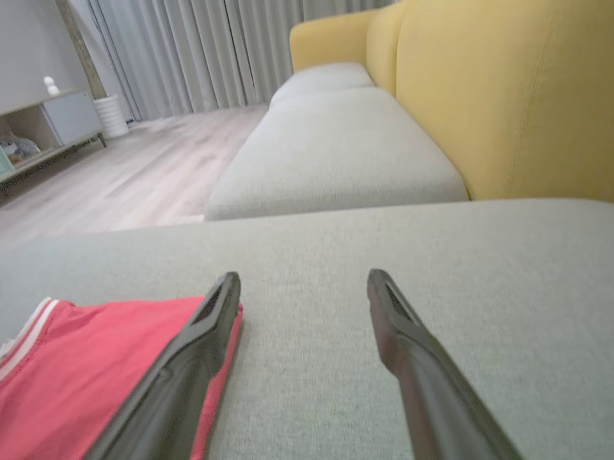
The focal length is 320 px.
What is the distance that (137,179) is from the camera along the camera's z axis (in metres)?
1.96

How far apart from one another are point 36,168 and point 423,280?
3.37m

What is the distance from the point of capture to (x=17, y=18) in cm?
242.0

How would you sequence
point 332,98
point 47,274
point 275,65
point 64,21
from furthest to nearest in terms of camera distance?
point 275,65
point 64,21
point 332,98
point 47,274

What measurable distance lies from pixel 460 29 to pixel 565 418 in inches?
30.62

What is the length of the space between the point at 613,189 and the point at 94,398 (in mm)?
765

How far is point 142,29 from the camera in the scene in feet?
10.89

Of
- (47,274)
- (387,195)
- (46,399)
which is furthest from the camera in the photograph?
(387,195)

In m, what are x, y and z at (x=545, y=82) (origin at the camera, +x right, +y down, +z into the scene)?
(0.356, -0.220, 0.485)

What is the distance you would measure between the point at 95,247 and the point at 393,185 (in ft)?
1.77

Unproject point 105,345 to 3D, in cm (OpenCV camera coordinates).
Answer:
(-16.9, 9.7, 25.1)

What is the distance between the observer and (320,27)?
2636mm

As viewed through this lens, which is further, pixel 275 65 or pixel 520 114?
pixel 275 65

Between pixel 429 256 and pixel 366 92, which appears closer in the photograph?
pixel 429 256

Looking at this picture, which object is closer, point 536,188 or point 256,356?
point 256,356

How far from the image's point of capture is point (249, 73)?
3.51 m

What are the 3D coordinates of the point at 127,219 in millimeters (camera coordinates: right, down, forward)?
(-849, -49, 1480)

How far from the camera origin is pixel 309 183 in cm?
66.8

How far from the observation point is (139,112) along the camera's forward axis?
3.73 meters

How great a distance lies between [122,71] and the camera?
351.3 cm

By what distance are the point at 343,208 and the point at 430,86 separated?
0.55 meters

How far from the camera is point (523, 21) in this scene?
1.622 feet

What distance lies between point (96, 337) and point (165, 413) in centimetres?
26.3
